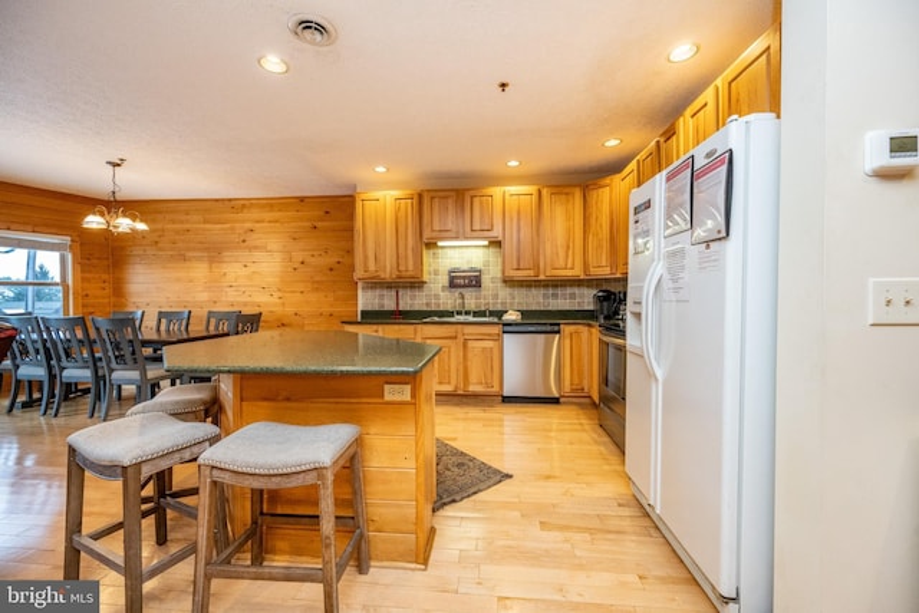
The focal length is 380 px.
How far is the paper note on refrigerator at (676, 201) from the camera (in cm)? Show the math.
Opposite edges: (678, 162), (675, 234)
True size: about 30.2 cm
Size in pixels = sqrt((678 - 675)^2 + (234 - 162)^2) = 72 px
Depth = focal length * true size / size in pixels = 380 * 30.2 / 72 = 159.4 cm
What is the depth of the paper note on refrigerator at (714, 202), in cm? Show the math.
Opposite edges: (712, 156), (710, 242)
True size: about 30.1 cm
Size in pixels = sqrt((712 - 710)^2 + (242 - 156)^2) = 86 px
Depth = focal length * true size / size in pixels = 380 * 30.1 / 86 = 133.0 cm
